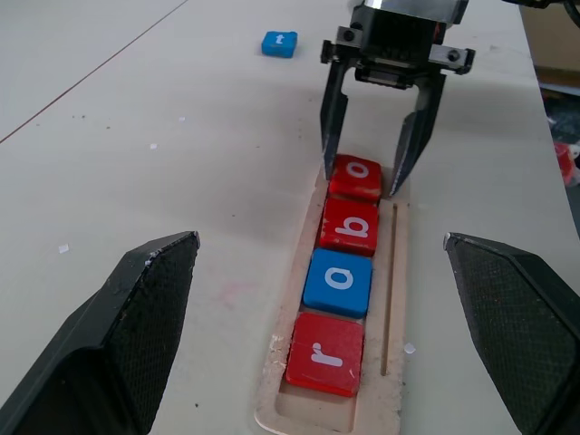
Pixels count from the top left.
How wide does the blue block at 337,287 measure (millimetres)?
Answer:
31 mm
Give me the width of the red block at 327,343, please. Report lengths in millimetres.
Answer:
30 mm
What's the range from the camera to the blue block at 337,287 (millimetres)?
Answer:
177 mm
how far between the red block at 327,343 and the blue block at 337,287
Report lengths in millimetres.
Answer:
29 mm
